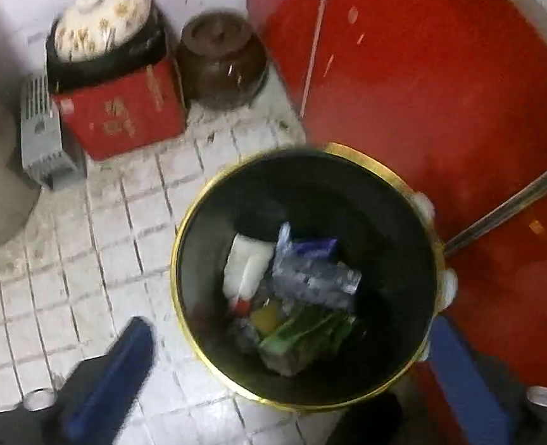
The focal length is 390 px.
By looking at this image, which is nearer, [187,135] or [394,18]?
[394,18]

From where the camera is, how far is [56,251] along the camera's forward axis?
715mm

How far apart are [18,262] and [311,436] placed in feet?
2.208

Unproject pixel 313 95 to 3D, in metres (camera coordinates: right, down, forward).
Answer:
(0.060, -0.192, 0.571)

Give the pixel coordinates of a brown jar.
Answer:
(223, 57)

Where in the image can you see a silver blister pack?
[314, 276]

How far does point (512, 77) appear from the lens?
8.84 inches

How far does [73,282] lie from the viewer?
27.46 inches

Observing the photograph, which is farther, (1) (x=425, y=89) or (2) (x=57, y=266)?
(2) (x=57, y=266)

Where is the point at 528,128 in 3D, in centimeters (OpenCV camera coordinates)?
(17.8, -6.6, 22.8)

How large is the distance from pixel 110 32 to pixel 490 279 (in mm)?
660

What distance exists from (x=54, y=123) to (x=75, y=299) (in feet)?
1.132

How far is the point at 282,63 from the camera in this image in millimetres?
651

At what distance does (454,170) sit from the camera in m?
0.324

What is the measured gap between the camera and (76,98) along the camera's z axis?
1.988ft

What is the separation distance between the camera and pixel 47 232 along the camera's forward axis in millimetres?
726

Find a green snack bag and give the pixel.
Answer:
(308,333)

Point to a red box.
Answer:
[121, 108]

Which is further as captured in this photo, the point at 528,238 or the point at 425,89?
the point at 425,89

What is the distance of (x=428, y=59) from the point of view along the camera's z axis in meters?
0.303

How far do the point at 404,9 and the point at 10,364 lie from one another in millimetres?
864
